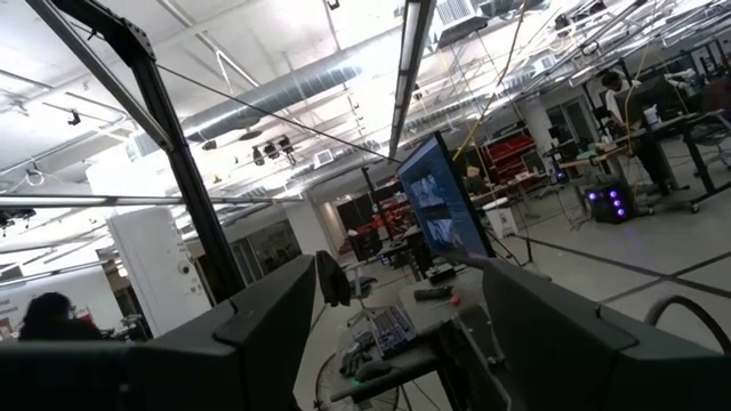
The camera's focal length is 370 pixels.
> Say which is nearer to the lens: pixel (336, 43) or pixel (575, 106). Reply in plain English.
Pixel (336, 43) sits closer.
> What's the z-distance of pixel (450, 338) from the camera? Reply in plain English.
Roughly 52 cm from the viewpoint.
> Depth reading at pixel (133, 239)? Reply in plain English.
406 cm from the camera.
> At what distance from the camera does pixel (459, 198) appear? Reply in plain English.
Pixel (459, 198) sits about 105 cm away.
> How far is pixel (704, 218) from me, looking through this camera? Reply in plain English.
Estimated at 374 cm.
> Please verify whether the lens is less than 380 cm from pixel (520, 79). Return a boolean.
false
